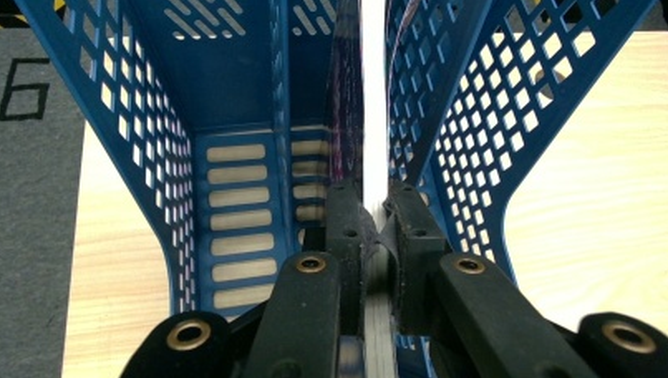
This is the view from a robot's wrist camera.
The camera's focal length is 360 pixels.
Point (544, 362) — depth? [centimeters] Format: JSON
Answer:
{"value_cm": 5.0}
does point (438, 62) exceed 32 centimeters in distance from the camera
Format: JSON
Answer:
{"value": false}
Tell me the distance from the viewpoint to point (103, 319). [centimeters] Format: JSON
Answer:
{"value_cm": 31.0}
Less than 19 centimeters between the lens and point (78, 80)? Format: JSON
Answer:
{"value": true}
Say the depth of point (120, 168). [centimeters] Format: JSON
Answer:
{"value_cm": 17.9}
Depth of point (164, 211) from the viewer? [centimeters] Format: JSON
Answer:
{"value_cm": 24.6}
